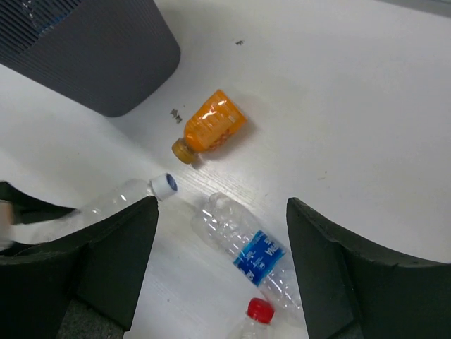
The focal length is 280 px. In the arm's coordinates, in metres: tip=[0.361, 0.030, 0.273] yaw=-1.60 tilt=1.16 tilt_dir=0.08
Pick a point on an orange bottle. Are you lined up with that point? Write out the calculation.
Orange bottle: pixel (218, 119)
Going straight down, the gripper lands at: (271, 230)
Error right in the image ~ -0.062 m
Error up in the image ~ 0.149 m
Image right, in the arm's axes = (cos(yaw), sin(yaw)) = (cos(-1.60), sin(-1.60)) = (-0.029, -1.000)
Image up, in the arm's axes = (-sin(yaw), cos(yaw)) = (1.000, -0.029)
Move = error right * image right + error up * image up = -0.062 * (-0.029, -1.000) + 0.149 * (1.000, -0.029) = (0.151, 0.058) m
Target = tip + move = (0.361, 0.030) + (0.151, 0.058) = (0.512, 0.088) m
Distance to move = sqrt(0.151**2 + 0.058**2) = 0.162 m
Lined up (within 0.02 m)? 0.162 >= 0.02, so no
